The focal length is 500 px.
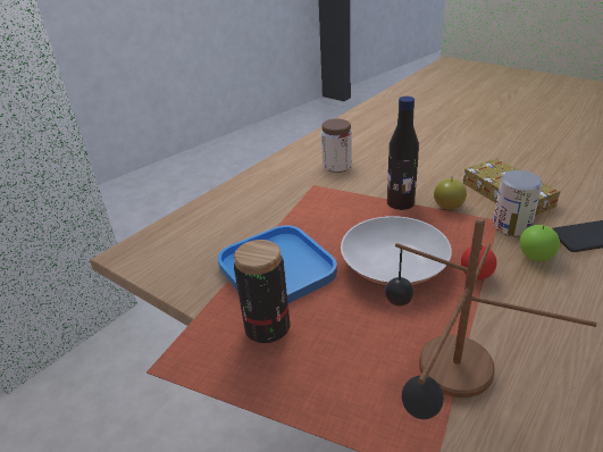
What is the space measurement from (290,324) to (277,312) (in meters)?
0.060

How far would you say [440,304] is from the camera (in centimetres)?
79.2

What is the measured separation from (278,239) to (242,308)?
0.856 ft

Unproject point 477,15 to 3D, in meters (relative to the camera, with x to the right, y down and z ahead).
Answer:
(0.648, -0.778, 1.778)

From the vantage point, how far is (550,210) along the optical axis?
997 mm

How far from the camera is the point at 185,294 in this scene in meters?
0.859

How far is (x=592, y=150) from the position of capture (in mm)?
1208

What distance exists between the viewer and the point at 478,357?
26.87 inches

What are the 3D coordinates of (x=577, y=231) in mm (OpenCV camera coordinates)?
(532, 10, 920)

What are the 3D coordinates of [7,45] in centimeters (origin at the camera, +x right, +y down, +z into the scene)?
(-85.3, -52.4, 150.8)

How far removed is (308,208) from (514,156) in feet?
1.831

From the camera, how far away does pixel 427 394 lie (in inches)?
19.08

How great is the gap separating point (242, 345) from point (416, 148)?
500mm

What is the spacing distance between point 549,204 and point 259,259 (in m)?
0.653

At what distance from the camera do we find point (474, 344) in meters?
0.701

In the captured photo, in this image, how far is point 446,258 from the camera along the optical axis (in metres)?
0.834

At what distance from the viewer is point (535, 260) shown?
33.74 inches
